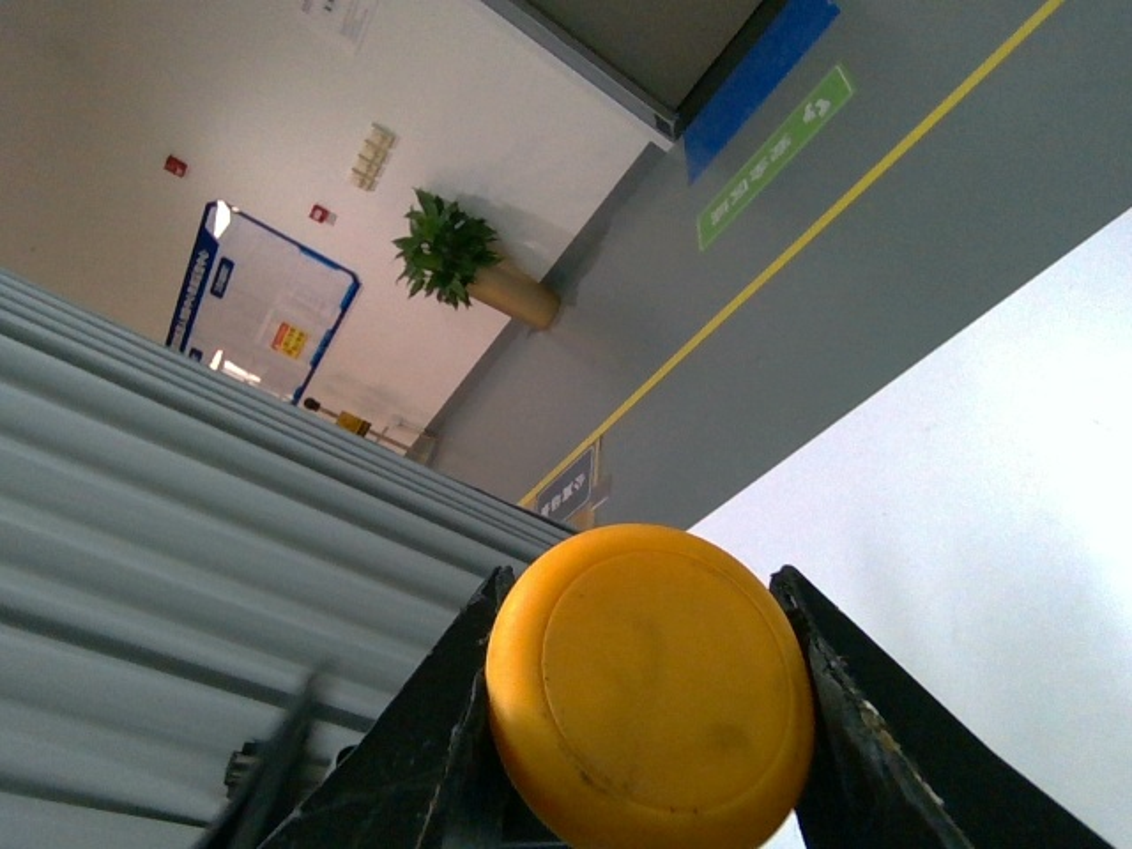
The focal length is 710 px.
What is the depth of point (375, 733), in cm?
6.6
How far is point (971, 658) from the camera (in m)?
0.394
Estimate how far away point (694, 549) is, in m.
0.084
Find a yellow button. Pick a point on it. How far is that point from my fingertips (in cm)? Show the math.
Where the fingertips would meet: at (622, 591), depth ≈ 10.0 cm
Yellow button: at (650, 685), depth ≈ 7.5 cm
Forward = object depth - fingertip depth = 7.5 - 10.0 = -2.5 cm
Right of the fingertips ≈ 0.1 cm
Down from the fingertips ≈ 0.4 cm
Distance = sqrt(forward^2 + right^2 + down^2) = sqrt((-2.5)^2 + 0.1^2 + 0.4^2) = 2.5 cm
